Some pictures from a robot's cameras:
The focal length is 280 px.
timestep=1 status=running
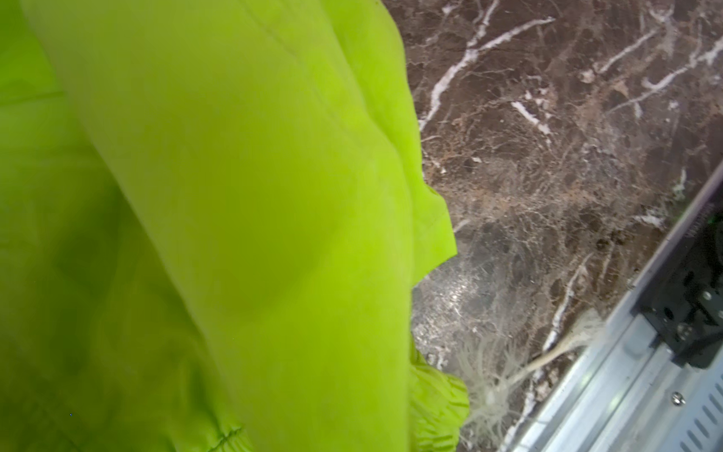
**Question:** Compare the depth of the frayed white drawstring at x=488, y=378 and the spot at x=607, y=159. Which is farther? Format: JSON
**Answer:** {"estimate": "spot at x=607, y=159"}

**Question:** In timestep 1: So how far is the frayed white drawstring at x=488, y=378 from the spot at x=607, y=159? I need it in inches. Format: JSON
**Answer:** {"estimate_in": 8.1}

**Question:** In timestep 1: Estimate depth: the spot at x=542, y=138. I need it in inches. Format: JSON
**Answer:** {"estimate_in": 9.3}

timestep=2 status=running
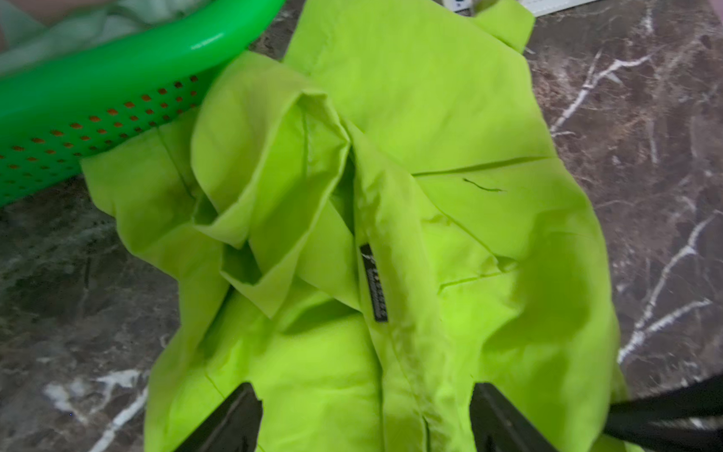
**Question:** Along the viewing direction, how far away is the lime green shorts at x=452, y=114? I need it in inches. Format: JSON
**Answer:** {"estimate_in": 6.9}

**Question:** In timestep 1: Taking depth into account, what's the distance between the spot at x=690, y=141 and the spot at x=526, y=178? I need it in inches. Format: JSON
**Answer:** {"estimate_in": 7.2}

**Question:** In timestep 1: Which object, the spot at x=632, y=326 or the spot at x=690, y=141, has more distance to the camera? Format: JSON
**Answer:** {"estimate": "spot at x=690, y=141"}

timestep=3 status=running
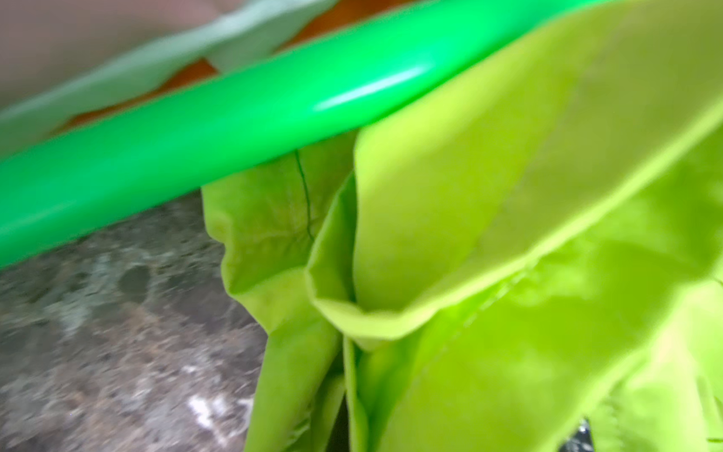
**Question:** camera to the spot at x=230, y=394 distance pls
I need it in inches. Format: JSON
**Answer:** {"estimate_in": 5.4}

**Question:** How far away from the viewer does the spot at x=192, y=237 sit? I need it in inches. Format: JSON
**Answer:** {"estimate_in": 5.6}

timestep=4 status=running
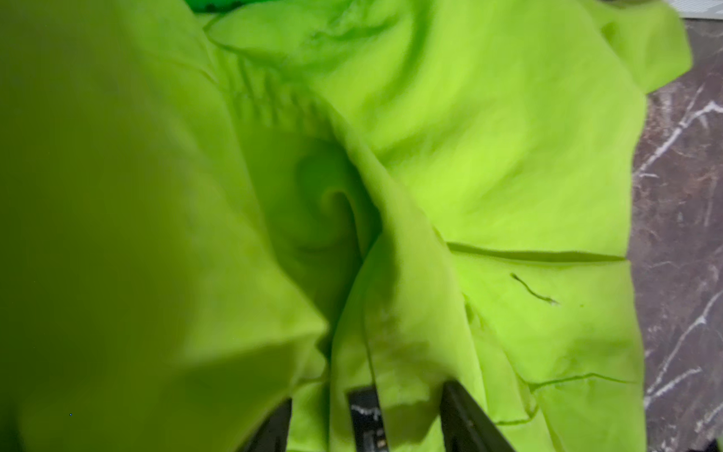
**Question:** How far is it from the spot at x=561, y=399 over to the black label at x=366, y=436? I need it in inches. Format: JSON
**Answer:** {"estimate_in": 4.4}

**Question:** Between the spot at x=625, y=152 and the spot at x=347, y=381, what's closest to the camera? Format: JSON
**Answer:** {"estimate": "spot at x=347, y=381"}

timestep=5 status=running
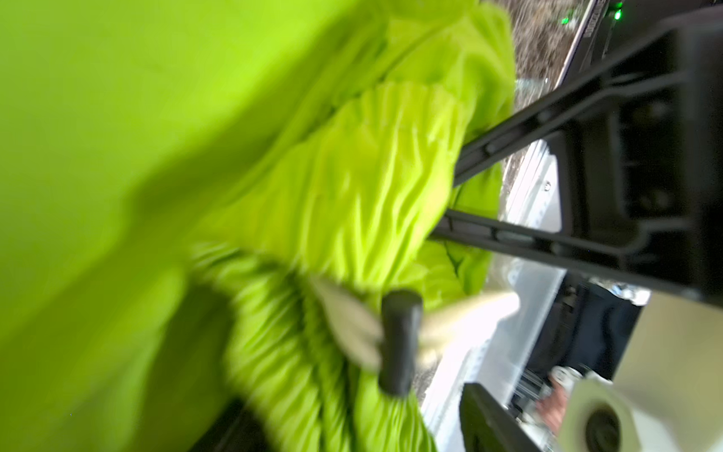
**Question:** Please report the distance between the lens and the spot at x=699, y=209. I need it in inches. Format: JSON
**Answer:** {"estimate_in": 3.2}

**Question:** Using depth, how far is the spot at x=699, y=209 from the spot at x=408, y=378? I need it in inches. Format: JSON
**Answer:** {"estimate_in": 3.8}

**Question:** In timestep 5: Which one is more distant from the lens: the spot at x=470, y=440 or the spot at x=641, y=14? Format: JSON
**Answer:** {"estimate": "spot at x=641, y=14"}

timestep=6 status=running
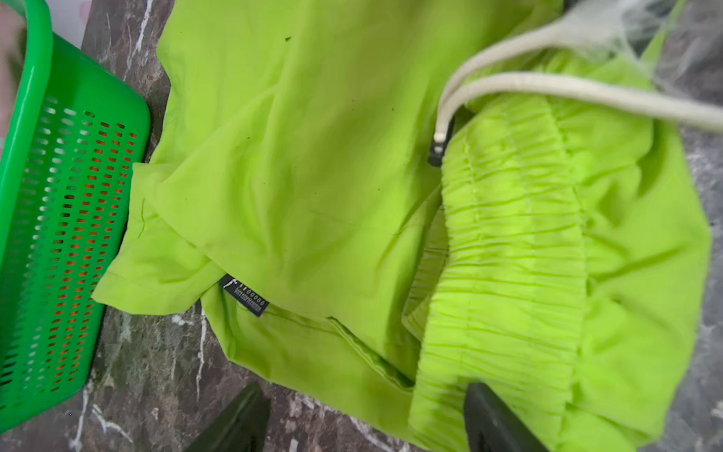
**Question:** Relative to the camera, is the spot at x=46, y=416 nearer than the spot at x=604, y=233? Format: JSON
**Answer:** {"estimate": false}

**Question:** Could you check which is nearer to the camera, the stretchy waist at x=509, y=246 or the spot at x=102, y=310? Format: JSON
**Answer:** {"estimate": "stretchy waist at x=509, y=246"}

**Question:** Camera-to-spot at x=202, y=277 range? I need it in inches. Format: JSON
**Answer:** {"estimate_in": 7.9}

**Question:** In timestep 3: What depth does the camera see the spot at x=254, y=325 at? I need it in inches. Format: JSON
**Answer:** {"estimate_in": 5.5}

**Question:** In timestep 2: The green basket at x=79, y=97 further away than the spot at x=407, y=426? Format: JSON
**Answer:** {"estimate": false}

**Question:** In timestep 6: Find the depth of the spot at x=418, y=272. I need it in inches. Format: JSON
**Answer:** {"estimate_in": 6.0}

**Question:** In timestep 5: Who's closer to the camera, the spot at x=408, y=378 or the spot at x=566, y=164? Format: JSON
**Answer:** {"estimate": "spot at x=408, y=378"}

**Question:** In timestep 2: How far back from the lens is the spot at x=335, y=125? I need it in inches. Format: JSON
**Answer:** {"estimate_in": 5.7}

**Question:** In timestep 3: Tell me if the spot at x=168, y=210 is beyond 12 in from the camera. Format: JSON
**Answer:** {"estimate": false}

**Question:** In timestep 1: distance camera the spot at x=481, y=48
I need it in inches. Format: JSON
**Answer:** {"estimate_in": 9.5}

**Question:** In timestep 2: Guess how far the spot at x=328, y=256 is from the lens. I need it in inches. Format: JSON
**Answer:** {"estimate_in": 5.9}

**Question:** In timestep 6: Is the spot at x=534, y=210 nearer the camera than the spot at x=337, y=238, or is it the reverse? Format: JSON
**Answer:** {"estimate": "spot at x=534, y=210"}

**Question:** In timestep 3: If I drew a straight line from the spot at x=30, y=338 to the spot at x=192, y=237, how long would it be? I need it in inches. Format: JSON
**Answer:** {"estimate_in": 3.4}

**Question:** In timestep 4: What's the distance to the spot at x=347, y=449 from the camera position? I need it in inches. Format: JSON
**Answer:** {"estimate_in": 3.6}

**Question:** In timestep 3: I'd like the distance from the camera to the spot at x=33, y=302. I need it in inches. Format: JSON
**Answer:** {"estimate_in": 5.5}

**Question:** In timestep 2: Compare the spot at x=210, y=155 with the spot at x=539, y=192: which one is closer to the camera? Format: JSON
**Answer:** {"estimate": "spot at x=210, y=155"}

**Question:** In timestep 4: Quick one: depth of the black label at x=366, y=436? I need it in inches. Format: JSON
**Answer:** {"estimate_in": 3.5}

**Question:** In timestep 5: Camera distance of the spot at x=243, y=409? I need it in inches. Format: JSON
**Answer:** {"estimate_in": 3.0}

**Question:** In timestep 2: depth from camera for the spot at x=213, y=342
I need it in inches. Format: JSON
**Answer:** {"estimate_in": 5.7}

